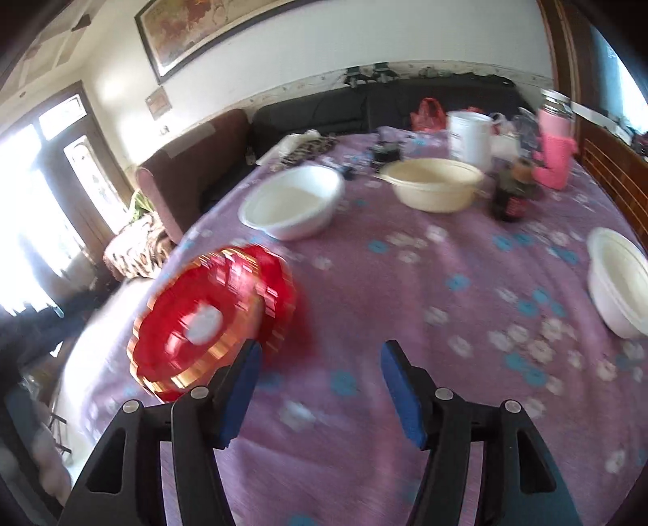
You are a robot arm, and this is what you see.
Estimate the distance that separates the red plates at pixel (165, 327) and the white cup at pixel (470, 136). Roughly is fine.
Roughly 53 cm in a straight line.
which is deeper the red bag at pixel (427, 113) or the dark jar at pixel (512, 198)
The farther one is the red bag.
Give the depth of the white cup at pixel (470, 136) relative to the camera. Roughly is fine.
Its depth is about 32 cm.
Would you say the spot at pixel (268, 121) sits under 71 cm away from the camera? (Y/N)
N
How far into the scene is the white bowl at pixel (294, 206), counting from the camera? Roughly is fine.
I'd say 40 cm.
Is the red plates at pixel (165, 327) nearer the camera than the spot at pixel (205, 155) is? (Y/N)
Y
